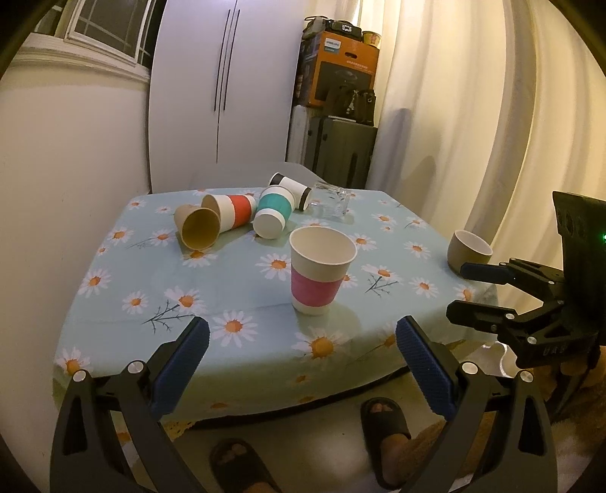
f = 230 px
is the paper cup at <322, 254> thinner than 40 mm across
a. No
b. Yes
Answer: a
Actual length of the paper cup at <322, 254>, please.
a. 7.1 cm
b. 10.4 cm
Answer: b
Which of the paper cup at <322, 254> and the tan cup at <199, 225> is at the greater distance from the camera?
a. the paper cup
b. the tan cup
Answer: b
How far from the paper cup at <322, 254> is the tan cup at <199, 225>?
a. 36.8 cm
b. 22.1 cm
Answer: b
